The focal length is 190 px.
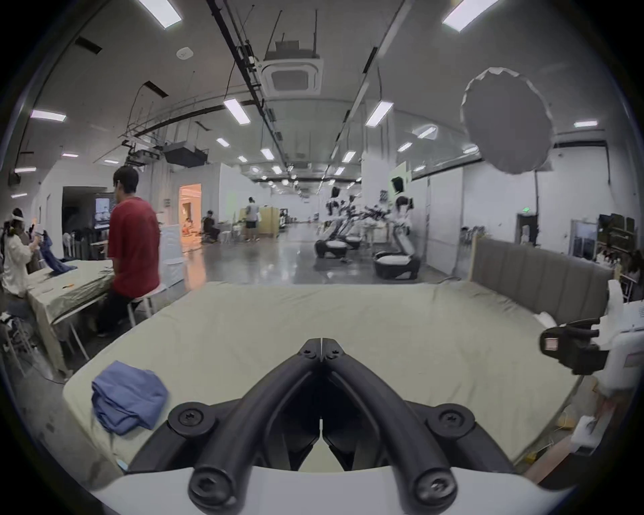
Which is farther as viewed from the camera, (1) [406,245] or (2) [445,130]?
(2) [445,130]

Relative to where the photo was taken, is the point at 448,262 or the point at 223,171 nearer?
the point at 448,262

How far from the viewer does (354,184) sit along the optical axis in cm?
778.1

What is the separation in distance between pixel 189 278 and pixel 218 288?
7.501 feet

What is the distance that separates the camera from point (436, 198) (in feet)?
9.879

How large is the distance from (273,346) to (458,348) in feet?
2.102

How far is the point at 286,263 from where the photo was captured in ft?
12.979

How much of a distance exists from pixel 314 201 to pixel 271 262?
4.743 metres

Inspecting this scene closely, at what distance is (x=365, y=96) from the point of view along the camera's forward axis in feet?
15.975

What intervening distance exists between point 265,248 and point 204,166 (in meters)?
4.389

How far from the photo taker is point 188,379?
14.41 inches

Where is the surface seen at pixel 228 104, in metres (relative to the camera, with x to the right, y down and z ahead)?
(-2.025, -3.326, 2.906)

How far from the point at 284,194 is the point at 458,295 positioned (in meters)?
7.904

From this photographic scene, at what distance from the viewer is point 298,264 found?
3766 millimetres

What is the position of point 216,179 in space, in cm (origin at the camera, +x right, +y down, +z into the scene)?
(-399.3, -296.9, 608.2)

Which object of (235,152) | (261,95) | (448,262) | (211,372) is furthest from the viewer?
(235,152)

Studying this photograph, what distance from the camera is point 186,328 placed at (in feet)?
1.977

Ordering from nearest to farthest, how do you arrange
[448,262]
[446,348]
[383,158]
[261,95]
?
[446,348] < [448,262] < [261,95] < [383,158]

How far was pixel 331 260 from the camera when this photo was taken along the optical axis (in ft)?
13.594

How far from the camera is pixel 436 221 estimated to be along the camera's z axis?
3093mm

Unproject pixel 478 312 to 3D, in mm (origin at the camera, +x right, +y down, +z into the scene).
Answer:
(803, 277, 736)

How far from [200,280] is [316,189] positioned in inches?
259.53

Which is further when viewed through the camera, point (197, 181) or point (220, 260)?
point (197, 181)
